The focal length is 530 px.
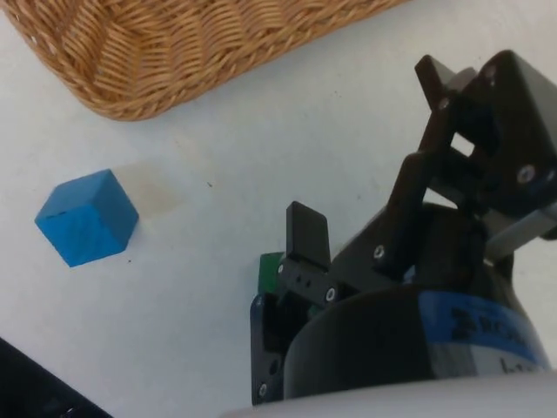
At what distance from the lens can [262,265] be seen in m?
0.463

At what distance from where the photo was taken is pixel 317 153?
0.416 meters

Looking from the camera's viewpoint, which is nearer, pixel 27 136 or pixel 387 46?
pixel 387 46

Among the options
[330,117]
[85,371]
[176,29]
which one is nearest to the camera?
[176,29]

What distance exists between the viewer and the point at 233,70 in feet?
1.035

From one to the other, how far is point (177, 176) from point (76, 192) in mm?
78

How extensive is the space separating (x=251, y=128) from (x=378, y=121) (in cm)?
9.6

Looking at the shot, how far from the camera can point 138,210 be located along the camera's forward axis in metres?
0.448

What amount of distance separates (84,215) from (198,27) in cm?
15.9

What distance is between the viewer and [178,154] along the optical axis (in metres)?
0.417

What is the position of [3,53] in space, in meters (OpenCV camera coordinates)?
(-0.194, -0.116, 0.374)

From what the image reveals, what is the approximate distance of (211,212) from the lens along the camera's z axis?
44.8 cm

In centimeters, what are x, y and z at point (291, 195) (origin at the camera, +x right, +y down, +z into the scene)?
(0.9, -1.9, 43.8)

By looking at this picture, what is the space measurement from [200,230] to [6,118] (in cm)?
17.1

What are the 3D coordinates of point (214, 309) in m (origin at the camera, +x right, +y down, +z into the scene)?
(-0.064, 0.088, 0.513)

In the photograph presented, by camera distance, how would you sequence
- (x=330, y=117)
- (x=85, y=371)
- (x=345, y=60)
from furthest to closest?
(x=85, y=371) > (x=330, y=117) > (x=345, y=60)

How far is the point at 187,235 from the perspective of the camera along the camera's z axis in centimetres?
46.3

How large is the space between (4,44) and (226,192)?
0.622ft

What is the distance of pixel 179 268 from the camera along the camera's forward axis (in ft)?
1.588

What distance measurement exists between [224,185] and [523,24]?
24.5 cm

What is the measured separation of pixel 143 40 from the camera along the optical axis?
35.3cm

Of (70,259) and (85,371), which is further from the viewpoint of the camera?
(85,371)

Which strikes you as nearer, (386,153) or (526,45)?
(526,45)
